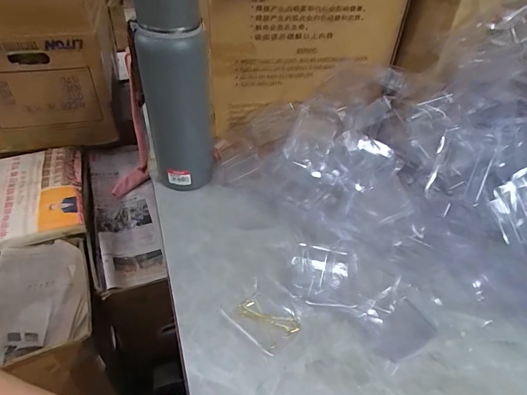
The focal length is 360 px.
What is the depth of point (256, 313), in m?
0.38
